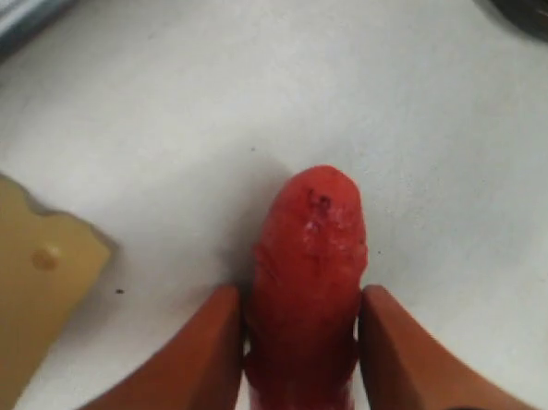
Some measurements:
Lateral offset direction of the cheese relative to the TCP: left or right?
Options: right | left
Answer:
left
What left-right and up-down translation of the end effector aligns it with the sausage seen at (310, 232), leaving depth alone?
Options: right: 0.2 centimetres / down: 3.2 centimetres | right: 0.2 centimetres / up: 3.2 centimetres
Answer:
right: 0.2 centimetres / up: 3.2 centimetres
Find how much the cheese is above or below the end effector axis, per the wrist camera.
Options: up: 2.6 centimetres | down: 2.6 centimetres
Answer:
up: 2.6 centimetres
